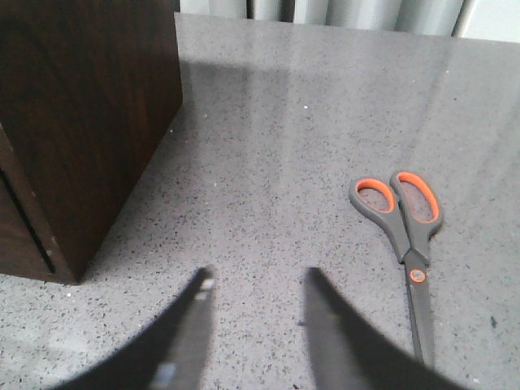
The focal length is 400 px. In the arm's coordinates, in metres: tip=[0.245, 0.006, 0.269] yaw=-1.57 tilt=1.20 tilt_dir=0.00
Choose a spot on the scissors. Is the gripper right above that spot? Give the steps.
Scissors: pixel (412, 244)
Spot straight below the gripper: below the picture
Error right in the picture ~ 0.119 m
Error up in the picture ~ 0.139 m
Picture right, in the arm's axes = (cos(yaw), sin(yaw)) = (cos(-1.57), sin(-1.57)) = (0.001, -1.000)
Picture up, in the arm's axes = (-sin(yaw), cos(yaw)) = (1.000, 0.001)
Move = error right * picture right + error up * picture up = 0.119 * (0.001, -1.000) + 0.139 * (1.000, 0.001) = (0.139, -0.119) m
New position = tip + move = (0.245, 0.006) + (0.139, -0.119) = (0.384, -0.113) m
Length of the move = sqrt(0.139**2 + (-0.119)**2) = 0.183 m
Lined up (within 0.02 m)? 0.183 >= 0.02, so no
